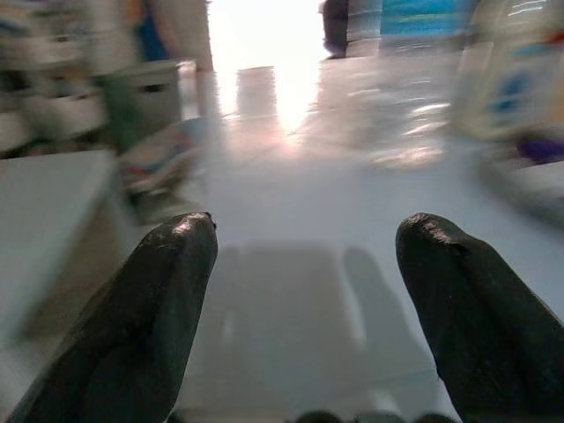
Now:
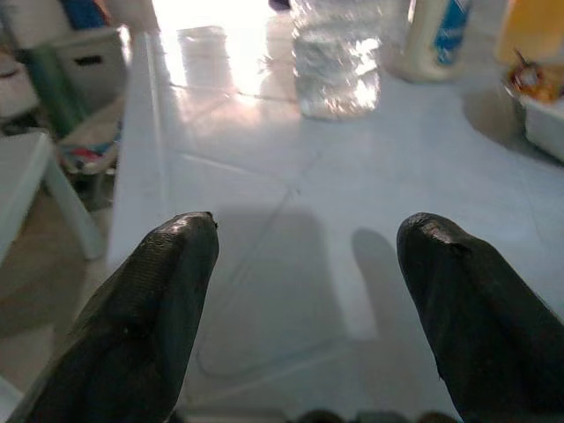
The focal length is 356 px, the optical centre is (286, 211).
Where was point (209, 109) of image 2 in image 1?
[256, 145]
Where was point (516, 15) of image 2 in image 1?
out of view
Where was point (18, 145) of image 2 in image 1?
[80, 160]
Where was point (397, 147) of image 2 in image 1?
[442, 200]
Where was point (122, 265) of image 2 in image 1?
on the gripper
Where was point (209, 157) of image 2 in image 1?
[251, 192]
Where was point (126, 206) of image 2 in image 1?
hidden
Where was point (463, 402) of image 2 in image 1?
on the gripper
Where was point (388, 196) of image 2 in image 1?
hidden
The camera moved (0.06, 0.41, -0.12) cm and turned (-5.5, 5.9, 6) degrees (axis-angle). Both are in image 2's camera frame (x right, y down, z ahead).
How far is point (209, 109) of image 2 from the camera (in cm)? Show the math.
Same point in image 1: (256, 145)
Lens distortion: small
Corrected for the turn = (256, 145) rotated by (5.5, -5.9, -6) degrees = (209, 113)
Parallax in y = 113 - 109 = 4 px, too small to triangulate
Depth by eye ≈ 29.4 cm
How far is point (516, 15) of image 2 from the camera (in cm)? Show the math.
Same point in image 1: out of view, so can't triangulate
Depth by eye ≈ 31.7 cm
